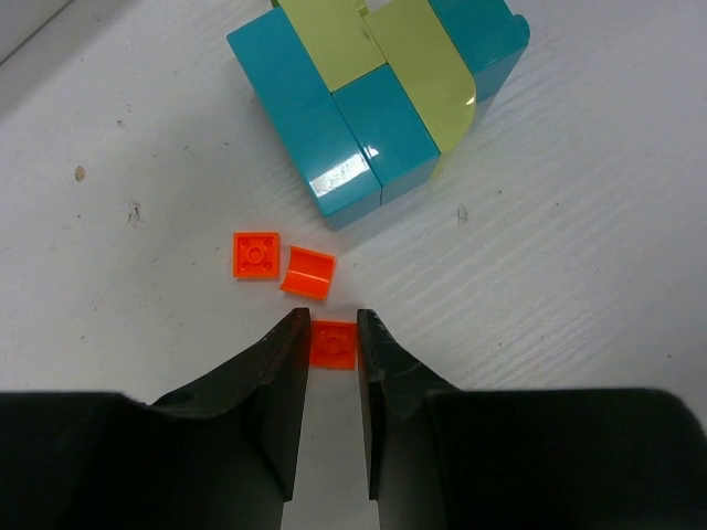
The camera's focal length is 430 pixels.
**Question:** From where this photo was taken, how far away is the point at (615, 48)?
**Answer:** Its depth is about 15.5cm.

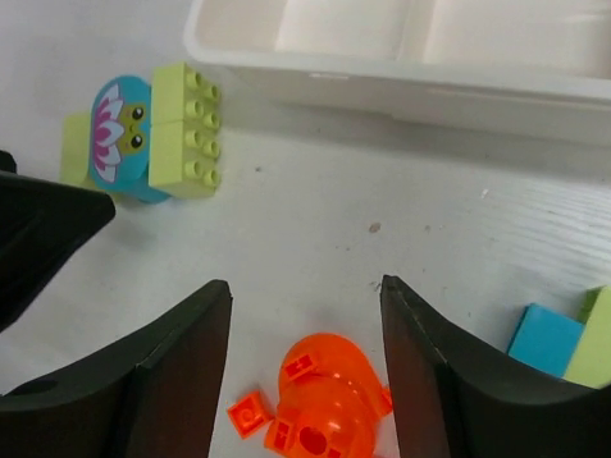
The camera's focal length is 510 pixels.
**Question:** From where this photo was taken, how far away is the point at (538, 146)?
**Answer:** Its depth is about 21.7cm.

